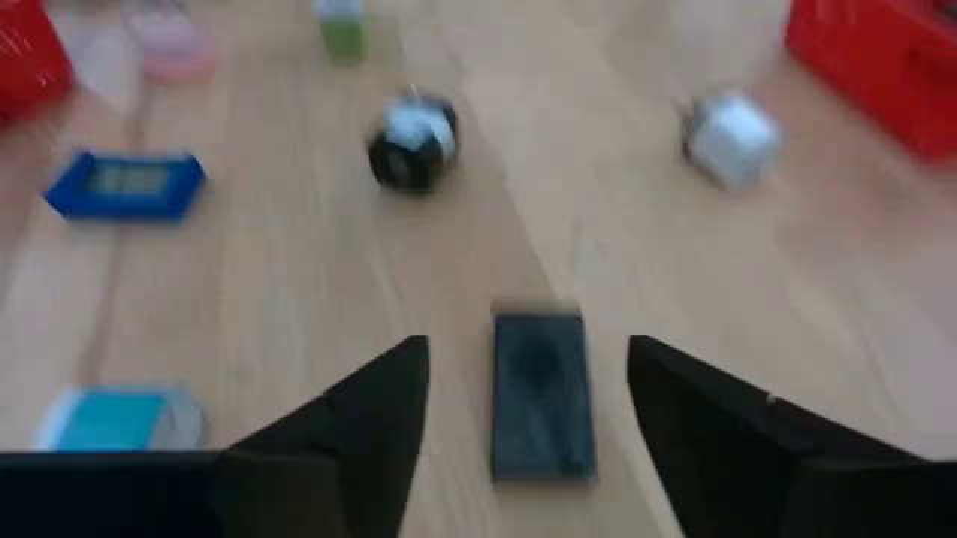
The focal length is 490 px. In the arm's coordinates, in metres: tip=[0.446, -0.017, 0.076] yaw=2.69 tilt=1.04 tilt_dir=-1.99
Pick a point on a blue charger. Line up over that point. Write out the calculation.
Blue charger: pixel (111, 187)
Spot straight below the gripper: (524, 444)
Gap right in the image ~ -0.194 m
Gap up in the image ~ 0.123 m
Image right, in the arm's axes = (cos(yaw), sin(yaw)) = (cos(2.69), sin(2.69)) = (-0.900, 0.436)
Image up, in the arm's axes = (-sin(yaw), cos(yaw)) = (-0.436, -0.900)
Move = gap right * image right + gap up * image up = -0.194 * (-0.900, 0.436) + 0.123 * (-0.436, -0.900) = (0.121, -0.195) m
Target = tip + move = (0.446, -0.017) + (0.121, -0.195) = (0.567, -0.212) m
Distance to move = sqrt(0.121**2 + (-0.195)**2) = 0.229 m
Lined up before moving (within 0.02 m)? 0.229 >= 0.02, so no
